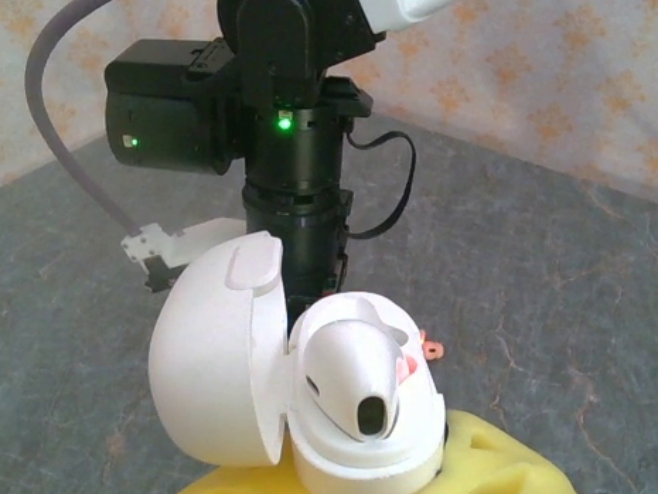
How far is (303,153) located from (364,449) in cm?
24.8

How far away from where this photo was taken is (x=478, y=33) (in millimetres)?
710

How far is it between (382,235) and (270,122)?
30.4 cm

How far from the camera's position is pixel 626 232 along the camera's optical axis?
599mm

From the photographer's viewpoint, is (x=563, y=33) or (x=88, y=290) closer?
(x=88, y=290)

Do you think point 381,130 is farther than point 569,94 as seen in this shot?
Yes

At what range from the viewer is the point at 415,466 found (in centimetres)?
6.5

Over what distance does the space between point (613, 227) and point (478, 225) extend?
0.155 m

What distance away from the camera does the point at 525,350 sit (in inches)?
18.34

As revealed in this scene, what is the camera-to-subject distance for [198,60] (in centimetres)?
29.4

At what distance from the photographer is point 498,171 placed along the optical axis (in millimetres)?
688

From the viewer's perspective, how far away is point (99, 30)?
683 mm

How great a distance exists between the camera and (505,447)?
0.077 m

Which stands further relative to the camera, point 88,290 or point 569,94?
point 569,94

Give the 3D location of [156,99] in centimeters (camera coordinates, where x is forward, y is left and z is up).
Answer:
(29.3, 8.9, 7.6)

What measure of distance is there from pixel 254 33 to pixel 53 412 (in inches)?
12.35

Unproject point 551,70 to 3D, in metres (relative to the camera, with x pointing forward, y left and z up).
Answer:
(0.686, -0.280, 0.223)
